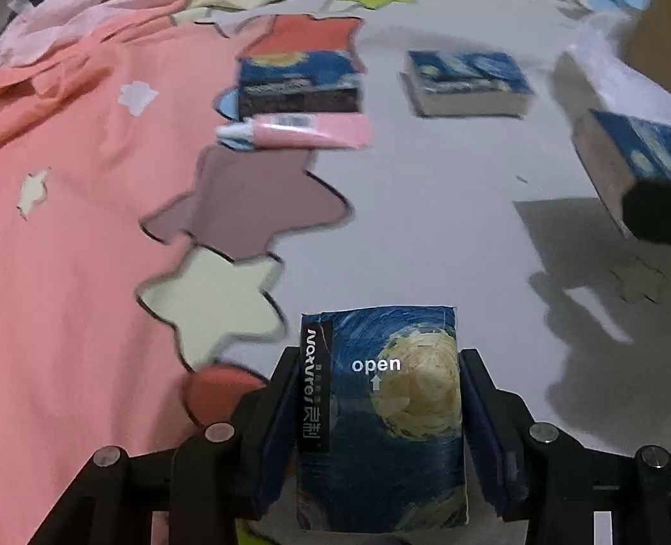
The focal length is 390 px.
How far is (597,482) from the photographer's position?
2.26 inches

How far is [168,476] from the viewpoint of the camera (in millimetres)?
71

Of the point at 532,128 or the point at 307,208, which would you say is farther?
the point at 532,128

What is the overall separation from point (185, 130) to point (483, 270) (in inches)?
6.50

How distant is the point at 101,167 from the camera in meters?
0.179

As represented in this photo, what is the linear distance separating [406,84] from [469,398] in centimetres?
18.1

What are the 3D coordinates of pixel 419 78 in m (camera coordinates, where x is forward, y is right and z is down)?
(0.180, 0.041, -0.100)

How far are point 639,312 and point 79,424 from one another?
0.765 ft

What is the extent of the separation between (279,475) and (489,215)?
5.22 inches

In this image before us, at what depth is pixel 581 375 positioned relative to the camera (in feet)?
0.402

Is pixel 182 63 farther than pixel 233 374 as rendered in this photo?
Yes

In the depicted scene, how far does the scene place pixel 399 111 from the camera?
0.192 meters

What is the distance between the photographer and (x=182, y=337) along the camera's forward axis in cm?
13.6

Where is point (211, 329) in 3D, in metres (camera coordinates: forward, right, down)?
(0.138, -0.046, 0.021)

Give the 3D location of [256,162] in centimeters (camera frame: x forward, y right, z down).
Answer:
(17.6, -3.8, -5.1)

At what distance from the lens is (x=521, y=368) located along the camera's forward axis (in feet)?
0.414

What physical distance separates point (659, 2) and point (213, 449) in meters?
0.369

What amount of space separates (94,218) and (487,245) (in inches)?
7.06

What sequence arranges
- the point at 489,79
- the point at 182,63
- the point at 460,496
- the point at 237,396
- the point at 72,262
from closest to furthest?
the point at 460,496 < the point at 237,396 < the point at 72,262 < the point at 489,79 < the point at 182,63

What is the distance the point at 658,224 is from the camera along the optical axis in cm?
8.0

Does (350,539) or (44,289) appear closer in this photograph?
(350,539)

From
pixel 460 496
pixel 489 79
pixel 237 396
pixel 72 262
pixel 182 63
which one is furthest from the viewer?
pixel 182 63

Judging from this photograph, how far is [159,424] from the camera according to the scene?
0.120 meters
